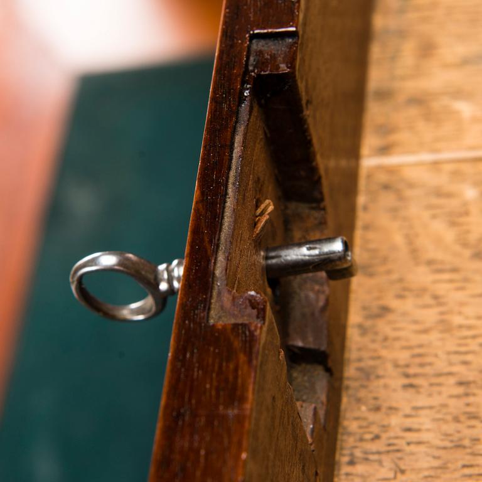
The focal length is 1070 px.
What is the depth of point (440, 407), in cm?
21.5
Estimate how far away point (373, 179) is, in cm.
25.8
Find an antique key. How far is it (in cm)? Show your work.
Position in the image: (173, 274)
Edge pixels: (73, 289), (351, 257)
Apparent size = √((351 − 73)² + (289 − 257)²) = 280 px
True size ≈ 5.2 cm
Distance = focal length × true size / apparent size = 1070 × 5.2 / 280 = 19.9 cm
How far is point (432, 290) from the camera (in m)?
0.234
